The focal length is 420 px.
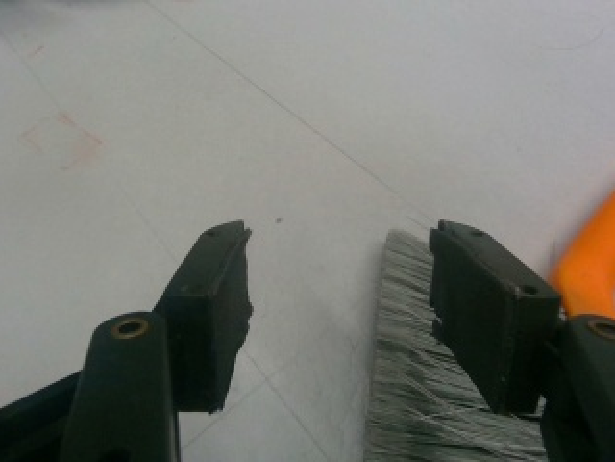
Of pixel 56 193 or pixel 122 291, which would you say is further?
pixel 56 193

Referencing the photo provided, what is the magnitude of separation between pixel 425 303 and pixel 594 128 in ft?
0.422

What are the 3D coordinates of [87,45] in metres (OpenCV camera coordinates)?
(-0.142, -0.120, 0.266)

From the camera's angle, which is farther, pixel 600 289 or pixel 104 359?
pixel 600 289

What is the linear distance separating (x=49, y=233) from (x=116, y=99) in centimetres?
9.1

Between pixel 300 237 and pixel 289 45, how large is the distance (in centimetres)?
13.8

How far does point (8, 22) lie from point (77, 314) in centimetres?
24.7

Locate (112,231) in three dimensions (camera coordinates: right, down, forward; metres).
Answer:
(-0.087, 0.000, 0.184)

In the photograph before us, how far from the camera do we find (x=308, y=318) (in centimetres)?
15.7

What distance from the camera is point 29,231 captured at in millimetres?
186

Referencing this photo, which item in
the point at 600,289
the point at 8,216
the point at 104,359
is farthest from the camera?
the point at 8,216

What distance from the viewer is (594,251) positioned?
15.6 cm

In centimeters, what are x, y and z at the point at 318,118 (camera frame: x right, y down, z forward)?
(0.5, -5.8, 21.6)

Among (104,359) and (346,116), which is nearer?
(104,359)

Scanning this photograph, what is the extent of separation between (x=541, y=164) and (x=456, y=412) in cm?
12.0

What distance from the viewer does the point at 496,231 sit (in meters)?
0.173

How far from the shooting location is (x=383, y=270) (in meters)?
0.166

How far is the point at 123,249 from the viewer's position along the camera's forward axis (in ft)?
0.585

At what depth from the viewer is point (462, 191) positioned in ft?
0.607

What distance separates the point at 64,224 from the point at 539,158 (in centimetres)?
22.0

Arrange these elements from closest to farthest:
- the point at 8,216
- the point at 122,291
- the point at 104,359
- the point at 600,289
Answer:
the point at 104,359, the point at 600,289, the point at 122,291, the point at 8,216

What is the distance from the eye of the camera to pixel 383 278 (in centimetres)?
16.4

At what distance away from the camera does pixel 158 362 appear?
60mm
